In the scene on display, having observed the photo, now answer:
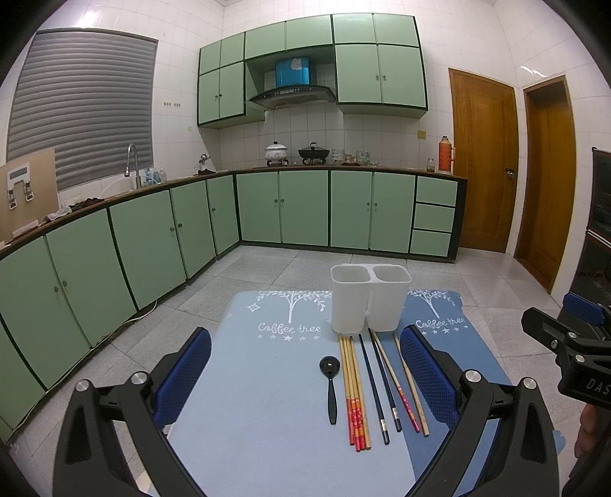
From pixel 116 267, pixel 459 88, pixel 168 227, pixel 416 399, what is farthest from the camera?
pixel 459 88

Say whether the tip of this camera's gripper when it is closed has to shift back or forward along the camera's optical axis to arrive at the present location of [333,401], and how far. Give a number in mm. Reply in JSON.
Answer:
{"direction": "forward", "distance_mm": 176}

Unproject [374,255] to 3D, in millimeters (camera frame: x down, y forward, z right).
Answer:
(-40, 2057, 618)

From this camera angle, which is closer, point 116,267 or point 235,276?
point 116,267

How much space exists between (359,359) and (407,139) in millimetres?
2332

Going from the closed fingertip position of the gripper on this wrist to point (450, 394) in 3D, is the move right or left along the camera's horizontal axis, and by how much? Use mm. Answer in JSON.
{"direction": "right", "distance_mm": 52}

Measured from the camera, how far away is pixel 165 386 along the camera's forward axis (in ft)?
0.211

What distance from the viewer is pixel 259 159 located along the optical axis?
8.286ft

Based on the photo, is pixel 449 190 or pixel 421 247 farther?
pixel 421 247

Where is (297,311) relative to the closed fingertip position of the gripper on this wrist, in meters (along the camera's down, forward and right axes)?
(0.083, 0.393, -0.019)

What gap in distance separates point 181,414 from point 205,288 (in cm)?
143.7

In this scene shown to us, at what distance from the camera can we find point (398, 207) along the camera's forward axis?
1.808 m

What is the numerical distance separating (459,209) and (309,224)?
1357 millimetres

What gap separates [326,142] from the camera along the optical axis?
2244 mm

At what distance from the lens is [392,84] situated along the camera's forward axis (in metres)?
1.461

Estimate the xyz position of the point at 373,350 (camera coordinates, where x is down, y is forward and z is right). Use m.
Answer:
(0.170, 0.405, 0.127)

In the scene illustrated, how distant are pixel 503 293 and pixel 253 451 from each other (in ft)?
6.510

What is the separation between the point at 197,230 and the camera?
170.6 cm

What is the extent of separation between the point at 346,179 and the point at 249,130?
1.443 metres

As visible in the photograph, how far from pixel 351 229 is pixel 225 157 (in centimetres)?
183.1

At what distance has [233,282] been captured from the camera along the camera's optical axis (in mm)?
1686

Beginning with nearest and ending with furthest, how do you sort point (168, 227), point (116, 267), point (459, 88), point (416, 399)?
point (416, 399) → point (116, 267) → point (168, 227) → point (459, 88)

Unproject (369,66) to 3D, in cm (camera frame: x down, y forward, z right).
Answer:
(-165.7, 143.9, 54.4)

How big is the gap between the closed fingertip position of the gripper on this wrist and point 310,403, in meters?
0.253

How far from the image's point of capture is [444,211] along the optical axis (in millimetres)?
1695

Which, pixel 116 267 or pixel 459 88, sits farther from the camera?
pixel 459 88

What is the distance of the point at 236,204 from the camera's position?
223.5cm
